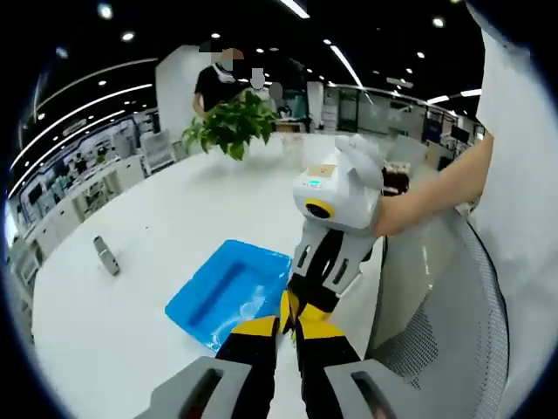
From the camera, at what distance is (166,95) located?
77.18 inches

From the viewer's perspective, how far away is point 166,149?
2.05m

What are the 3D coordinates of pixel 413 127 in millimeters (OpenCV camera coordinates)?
(3399, -2756, 3662)

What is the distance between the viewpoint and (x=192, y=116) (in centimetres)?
207.1

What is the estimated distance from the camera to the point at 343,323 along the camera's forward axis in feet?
0.76

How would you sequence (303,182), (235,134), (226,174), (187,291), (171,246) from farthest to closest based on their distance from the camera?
(226,174), (235,134), (171,246), (187,291), (303,182)

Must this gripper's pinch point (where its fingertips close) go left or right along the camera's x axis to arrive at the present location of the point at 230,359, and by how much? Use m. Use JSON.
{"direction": "left", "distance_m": 0.029}

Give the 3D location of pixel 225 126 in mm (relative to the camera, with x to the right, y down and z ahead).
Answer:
(-225, -353, 545)

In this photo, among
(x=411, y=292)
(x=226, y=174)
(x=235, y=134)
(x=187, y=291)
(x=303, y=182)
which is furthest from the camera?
(x=226, y=174)

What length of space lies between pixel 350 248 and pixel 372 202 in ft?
0.17

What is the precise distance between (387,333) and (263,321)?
9.14 inches

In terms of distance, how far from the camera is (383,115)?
12.928 feet

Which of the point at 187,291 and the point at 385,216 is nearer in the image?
the point at 385,216

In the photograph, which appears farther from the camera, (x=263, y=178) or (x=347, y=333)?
(x=263, y=178)

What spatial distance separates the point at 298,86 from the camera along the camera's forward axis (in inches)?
56.51

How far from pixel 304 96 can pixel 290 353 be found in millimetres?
1973

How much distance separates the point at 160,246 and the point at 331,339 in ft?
1.41

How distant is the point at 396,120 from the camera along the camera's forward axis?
382.4 cm

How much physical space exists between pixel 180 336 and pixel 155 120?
4.50 meters

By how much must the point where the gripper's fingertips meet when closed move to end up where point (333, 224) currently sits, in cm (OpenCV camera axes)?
(3.9, -6.1, 6.3)

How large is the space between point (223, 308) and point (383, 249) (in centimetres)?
32.4

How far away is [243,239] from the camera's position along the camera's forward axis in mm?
382

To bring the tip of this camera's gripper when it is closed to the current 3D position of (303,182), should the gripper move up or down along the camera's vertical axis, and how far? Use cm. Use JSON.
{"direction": "up", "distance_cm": 9.5}

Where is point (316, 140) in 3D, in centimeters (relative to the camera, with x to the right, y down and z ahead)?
(20.8, -67.1, 129.8)

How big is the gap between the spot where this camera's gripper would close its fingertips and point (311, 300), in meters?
0.06

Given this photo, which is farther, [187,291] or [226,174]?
[226,174]

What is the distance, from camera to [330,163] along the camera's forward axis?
14.5cm
